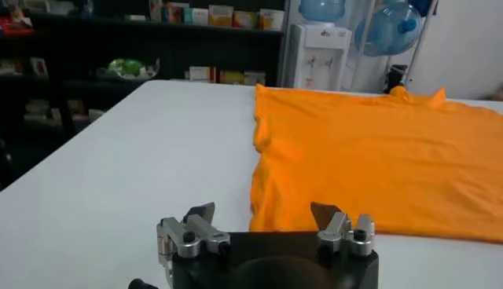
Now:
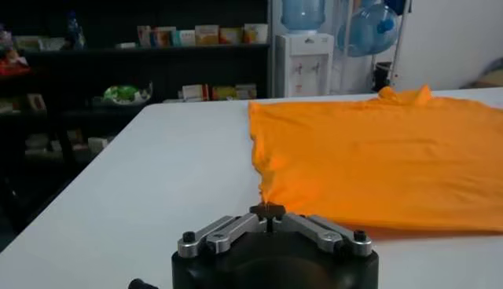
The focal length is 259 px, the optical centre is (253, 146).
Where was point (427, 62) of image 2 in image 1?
[443, 70]
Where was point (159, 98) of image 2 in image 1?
[164, 76]
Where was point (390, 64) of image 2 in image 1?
[406, 67]
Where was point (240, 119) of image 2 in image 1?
[246, 106]
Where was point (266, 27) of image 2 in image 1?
[282, 14]
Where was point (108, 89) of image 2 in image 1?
[113, 62]
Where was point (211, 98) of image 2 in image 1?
[217, 82]
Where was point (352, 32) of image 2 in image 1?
[371, 29]
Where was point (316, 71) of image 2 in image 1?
[329, 66]
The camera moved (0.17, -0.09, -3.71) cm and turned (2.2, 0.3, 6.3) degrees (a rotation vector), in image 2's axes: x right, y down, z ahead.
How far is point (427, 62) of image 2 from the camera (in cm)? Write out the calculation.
In image 1: (443, 70)
Lens distortion: small
Corrected for the turn = (443, 70) rotated by (-2.2, -0.3, -6.3) degrees = (430, 61)
Shift in x = 430 - 427 = 3 px, too small to triangulate
Depth: about 201.0 cm
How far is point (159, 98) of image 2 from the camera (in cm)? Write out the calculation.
In image 1: (164, 76)
Lens distortion: small
Corrected for the turn = (164, 76) rotated by (-2.2, -0.3, -6.3) degrees = (157, 97)
Shift in x = 157 - 159 = -2 px, too small to triangulate
Depth: about 190.7 cm
